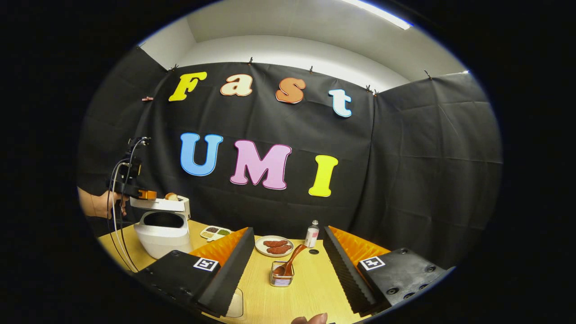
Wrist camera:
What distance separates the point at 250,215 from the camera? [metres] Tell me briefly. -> Looks like 0.87 meters.
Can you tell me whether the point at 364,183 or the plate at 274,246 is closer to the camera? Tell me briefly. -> That's the plate at 274,246.
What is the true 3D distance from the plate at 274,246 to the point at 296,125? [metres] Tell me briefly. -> Around 0.83 meters, point to point.
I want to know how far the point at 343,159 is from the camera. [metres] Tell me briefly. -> Estimated at 0.96 meters.
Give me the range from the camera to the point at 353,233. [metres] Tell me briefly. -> 0.91 meters from the camera.
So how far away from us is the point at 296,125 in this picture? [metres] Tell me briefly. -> It's 0.91 meters away.
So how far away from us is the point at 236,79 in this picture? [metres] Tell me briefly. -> 0.82 meters from the camera.
